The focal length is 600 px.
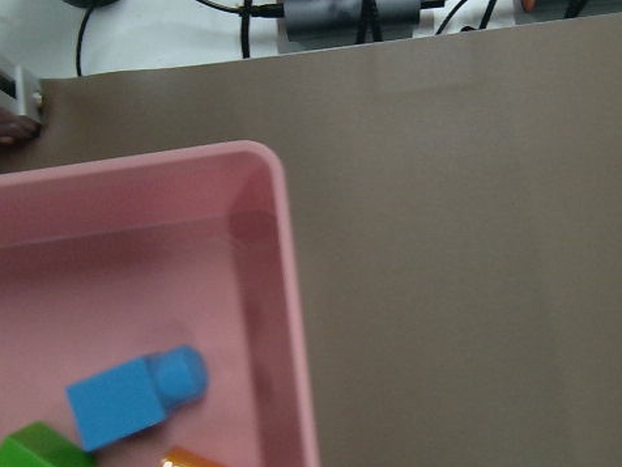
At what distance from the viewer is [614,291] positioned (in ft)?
1.029

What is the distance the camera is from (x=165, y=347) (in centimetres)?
31.8

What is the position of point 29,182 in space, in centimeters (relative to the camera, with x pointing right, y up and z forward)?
(-10.2, 1.9, 22.7)

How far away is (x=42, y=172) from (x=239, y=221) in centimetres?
11.5

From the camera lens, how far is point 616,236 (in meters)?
0.317

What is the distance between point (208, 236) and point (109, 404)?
0.094m

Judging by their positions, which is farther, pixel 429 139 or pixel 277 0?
pixel 277 0

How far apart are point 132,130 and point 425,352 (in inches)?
7.72

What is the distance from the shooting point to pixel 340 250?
32.2cm

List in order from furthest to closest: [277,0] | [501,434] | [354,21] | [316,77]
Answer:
1. [277,0]
2. [354,21]
3. [316,77]
4. [501,434]

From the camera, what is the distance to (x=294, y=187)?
32.6 centimetres

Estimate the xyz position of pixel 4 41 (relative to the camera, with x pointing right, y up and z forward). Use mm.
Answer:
(-222, 140, 454)

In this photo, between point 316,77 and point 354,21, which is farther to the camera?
point 354,21

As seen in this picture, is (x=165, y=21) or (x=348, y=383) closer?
(x=348, y=383)

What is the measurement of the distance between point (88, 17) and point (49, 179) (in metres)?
0.256

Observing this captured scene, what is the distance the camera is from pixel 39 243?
0.327 metres

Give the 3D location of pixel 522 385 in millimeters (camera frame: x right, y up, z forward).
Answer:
(111, -80, 310)

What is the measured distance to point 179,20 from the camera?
45.0cm

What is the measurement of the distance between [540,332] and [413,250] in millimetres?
80

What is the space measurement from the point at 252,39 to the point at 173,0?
6.6 centimetres

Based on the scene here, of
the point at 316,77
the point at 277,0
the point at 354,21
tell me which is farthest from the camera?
the point at 277,0

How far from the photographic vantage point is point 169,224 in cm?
32.5

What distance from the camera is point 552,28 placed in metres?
0.331
